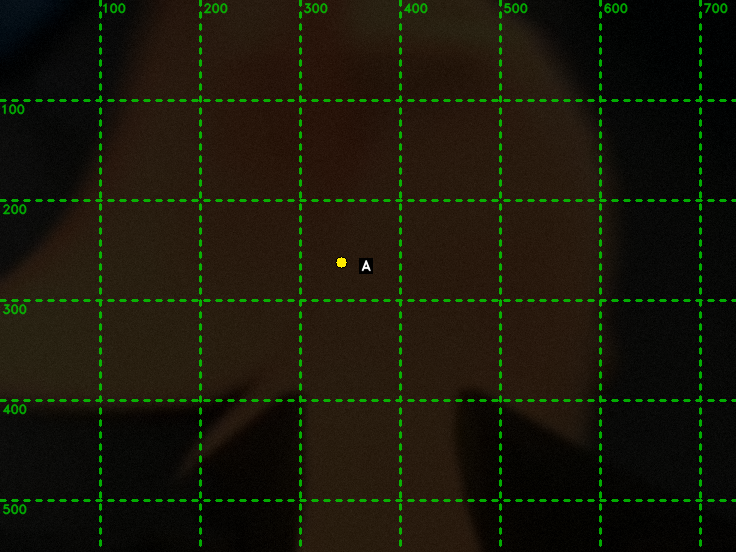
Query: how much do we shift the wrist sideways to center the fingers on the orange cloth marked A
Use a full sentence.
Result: The horizontal offset in the image from the tool tip to the orange cloth marked A is 0.2 in to the left.
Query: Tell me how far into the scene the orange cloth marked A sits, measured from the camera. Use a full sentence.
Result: From the viewpoint of this photo, the orange cloth marked A is 8.3 in away.
